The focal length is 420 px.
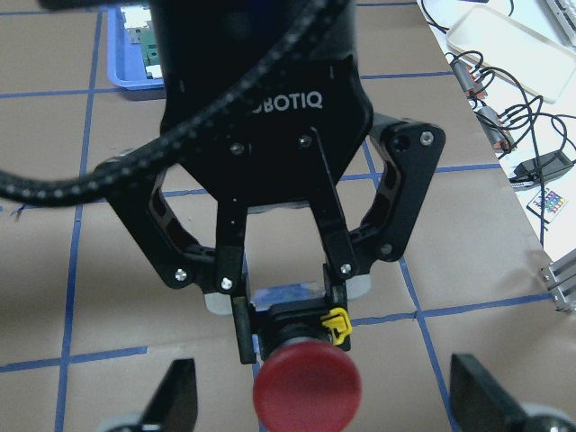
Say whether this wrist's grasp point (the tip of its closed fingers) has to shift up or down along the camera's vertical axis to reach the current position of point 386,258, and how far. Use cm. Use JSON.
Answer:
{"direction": "up", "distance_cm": 3.8}

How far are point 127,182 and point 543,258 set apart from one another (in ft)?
2.236

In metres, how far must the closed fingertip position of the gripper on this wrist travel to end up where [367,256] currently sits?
0.062

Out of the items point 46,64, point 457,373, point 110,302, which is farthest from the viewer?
point 46,64

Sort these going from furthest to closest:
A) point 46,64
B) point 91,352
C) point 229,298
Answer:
point 46,64 → point 91,352 → point 229,298

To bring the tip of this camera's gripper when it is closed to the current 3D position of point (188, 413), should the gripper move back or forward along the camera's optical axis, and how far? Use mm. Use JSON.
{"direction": "back", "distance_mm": 26}

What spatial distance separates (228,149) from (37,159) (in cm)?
64.8

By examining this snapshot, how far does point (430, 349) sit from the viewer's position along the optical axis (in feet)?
1.866

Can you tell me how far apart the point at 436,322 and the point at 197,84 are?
0.537 metres

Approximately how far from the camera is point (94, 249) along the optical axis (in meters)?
0.607

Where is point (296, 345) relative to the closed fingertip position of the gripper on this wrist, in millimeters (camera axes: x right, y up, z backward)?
(-9, 6, -12)

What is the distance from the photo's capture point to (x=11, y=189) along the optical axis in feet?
0.465

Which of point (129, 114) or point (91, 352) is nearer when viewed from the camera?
point (91, 352)

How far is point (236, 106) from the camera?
0.453 feet

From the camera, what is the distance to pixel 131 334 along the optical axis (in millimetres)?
550

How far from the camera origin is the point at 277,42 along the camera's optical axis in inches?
5.04

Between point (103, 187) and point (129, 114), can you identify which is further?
point (129, 114)

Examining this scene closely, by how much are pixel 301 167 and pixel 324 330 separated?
0.271 ft

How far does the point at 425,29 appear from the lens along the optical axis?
931mm

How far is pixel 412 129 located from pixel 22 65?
0.873 m

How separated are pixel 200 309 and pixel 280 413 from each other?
423 millimetres

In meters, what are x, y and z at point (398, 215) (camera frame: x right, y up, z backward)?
(0.047, -0.001, -0.188)

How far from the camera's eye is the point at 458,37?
3.247 ft

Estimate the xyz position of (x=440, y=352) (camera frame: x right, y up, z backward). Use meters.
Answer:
(0.201, -0.190, -0.568)

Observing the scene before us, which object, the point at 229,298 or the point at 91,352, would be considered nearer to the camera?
the point at 229,298

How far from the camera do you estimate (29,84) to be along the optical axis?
76.4 centimetres

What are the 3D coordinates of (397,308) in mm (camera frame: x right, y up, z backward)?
(149, -136, -595)
